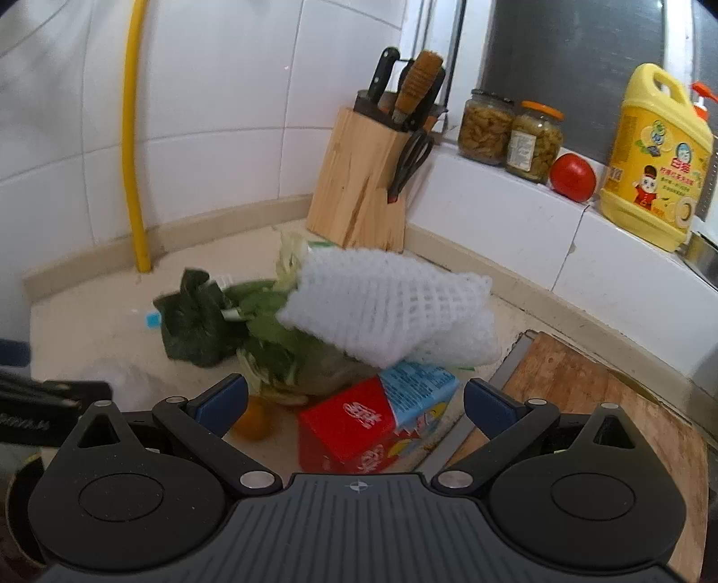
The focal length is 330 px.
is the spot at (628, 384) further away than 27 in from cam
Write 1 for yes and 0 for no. 0
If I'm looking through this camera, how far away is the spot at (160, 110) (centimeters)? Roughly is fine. 33
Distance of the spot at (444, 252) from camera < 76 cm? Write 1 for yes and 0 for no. 1
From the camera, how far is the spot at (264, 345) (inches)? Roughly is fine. 10
